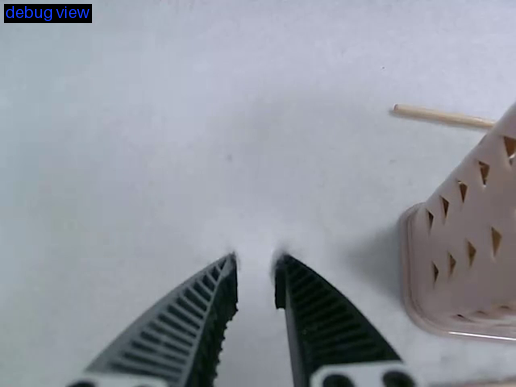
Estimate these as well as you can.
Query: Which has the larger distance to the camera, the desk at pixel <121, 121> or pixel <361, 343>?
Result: The desk at pixel <121, 121>.
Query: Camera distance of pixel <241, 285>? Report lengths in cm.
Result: The camera is 19.9 centimeters from pixel <241, 285>.
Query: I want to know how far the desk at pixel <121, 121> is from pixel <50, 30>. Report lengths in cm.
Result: The distance is about 8.9 centimeters.
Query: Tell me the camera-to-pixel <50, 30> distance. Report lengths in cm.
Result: About 25.1 centimeters.
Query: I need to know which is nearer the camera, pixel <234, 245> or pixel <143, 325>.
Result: Pixel <143, 325> is in front.
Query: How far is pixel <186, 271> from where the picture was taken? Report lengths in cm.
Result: Roughly 20.0 centimeters from the viewpoint.
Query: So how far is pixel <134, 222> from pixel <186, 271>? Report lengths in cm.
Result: That's roughly 4.0 centimeters.
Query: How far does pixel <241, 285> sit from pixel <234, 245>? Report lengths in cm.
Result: Close to 2.2 centimeters.
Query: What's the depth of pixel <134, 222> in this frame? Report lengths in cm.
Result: Maybe 20.5 centimeters.
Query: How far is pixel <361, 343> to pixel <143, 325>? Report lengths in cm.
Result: Straight line: 5.8 centimeters.
